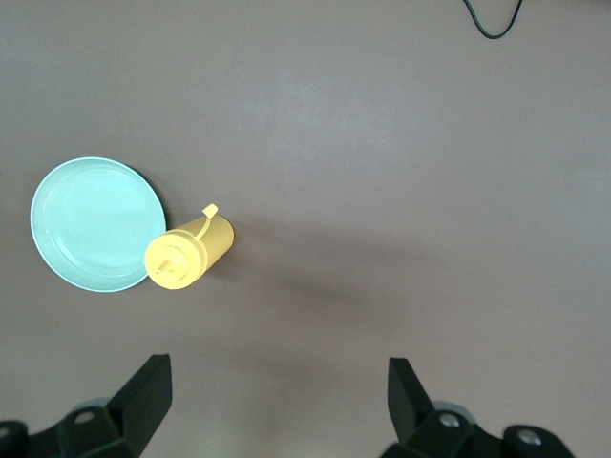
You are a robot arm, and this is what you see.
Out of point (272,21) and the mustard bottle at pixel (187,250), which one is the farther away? Point (272,21)
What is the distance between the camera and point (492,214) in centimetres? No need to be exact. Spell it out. Fifty-four centimetres
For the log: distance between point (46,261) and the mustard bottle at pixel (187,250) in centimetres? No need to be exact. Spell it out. Thirty-three centimetres
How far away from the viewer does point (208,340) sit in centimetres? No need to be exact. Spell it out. Fifty-eight centimetres
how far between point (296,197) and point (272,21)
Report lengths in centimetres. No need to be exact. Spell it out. Twenty-four centimetres
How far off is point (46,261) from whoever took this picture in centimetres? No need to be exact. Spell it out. Fifty-seven centimetres
